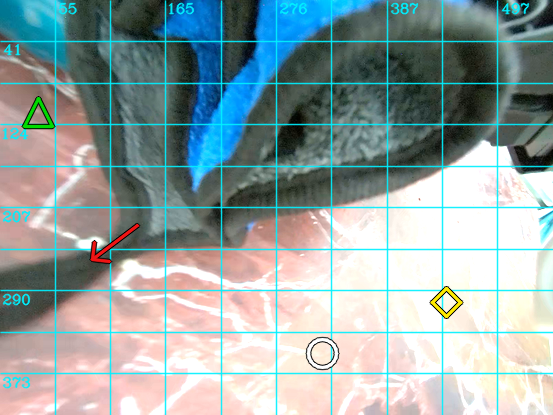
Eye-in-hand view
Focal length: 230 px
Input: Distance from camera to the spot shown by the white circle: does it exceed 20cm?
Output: No.
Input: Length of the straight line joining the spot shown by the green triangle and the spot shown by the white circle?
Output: Roughly 15.7cm.
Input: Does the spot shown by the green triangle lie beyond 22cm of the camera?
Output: No.
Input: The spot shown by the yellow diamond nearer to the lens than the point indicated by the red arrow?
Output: No.
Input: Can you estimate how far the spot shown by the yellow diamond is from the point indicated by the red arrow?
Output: Roughly 22.7cm.
